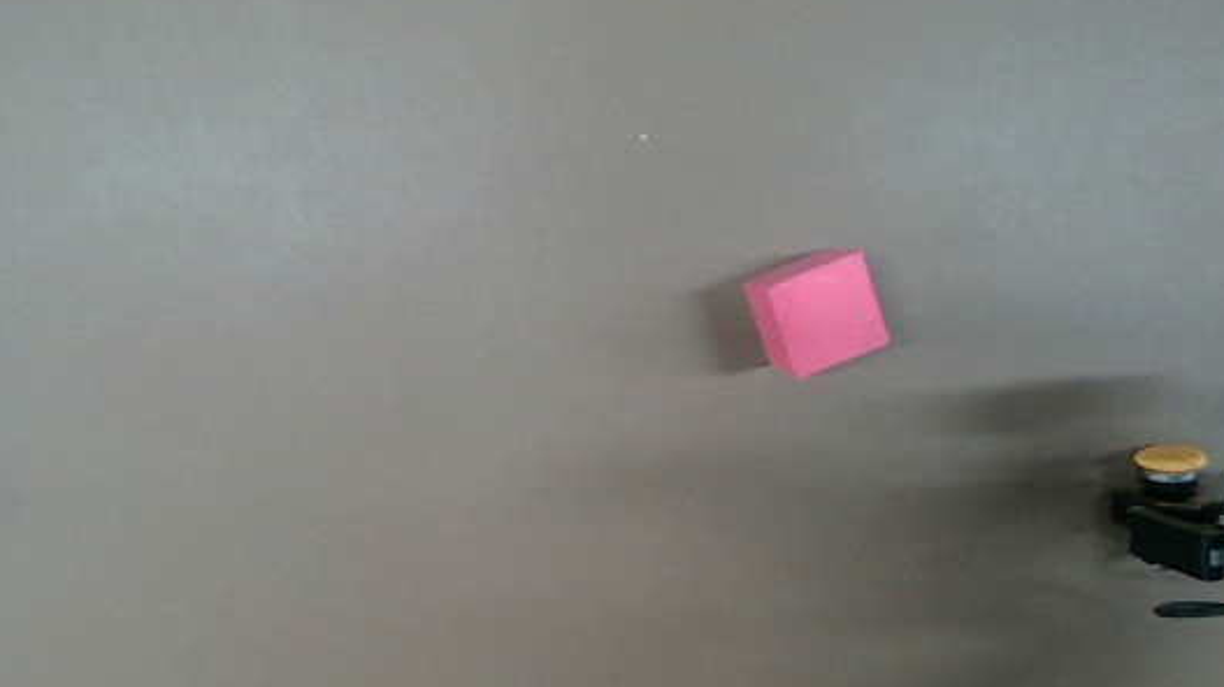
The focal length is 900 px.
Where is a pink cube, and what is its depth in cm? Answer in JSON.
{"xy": [816, 307], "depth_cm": 53.4}
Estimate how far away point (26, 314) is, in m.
0.601
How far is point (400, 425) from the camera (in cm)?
61.3
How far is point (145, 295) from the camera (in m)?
0.597
